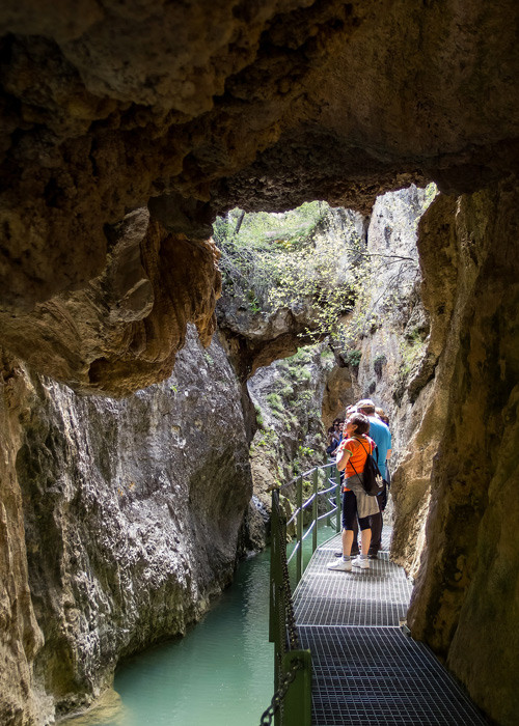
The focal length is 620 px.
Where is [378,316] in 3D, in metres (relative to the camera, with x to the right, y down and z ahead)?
(2.16, -0.84, 11.16)

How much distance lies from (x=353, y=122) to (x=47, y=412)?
3524mm

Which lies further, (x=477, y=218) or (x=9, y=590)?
(x=477, y=218)

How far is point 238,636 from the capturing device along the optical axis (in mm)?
8711

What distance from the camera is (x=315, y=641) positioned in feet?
15.5

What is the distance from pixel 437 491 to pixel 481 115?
281cm

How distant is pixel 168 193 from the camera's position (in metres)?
4.30

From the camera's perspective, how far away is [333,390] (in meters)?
26.3

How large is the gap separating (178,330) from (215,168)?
2.12m

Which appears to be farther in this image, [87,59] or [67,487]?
[67,487]

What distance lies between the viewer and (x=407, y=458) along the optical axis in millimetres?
8125

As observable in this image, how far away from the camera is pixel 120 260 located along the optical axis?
411 centimetres

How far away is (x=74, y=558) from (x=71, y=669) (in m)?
0.97

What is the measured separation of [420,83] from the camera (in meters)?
3.86

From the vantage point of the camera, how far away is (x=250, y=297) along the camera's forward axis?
13500 millimetres

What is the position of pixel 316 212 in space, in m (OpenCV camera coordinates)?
(1.37, -3.67, 14.95)

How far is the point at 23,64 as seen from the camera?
228 centimetres

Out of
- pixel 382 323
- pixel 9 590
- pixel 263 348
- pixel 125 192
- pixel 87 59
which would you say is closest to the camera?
pixel 87 59

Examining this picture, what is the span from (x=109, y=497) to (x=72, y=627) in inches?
63.9

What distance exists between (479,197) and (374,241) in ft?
28.8

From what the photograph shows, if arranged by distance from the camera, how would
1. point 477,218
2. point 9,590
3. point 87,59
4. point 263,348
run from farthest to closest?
point 263,348, point 477,218, point 9,590, point 87,59

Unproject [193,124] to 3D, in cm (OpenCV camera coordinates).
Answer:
(-34, -123, 318)
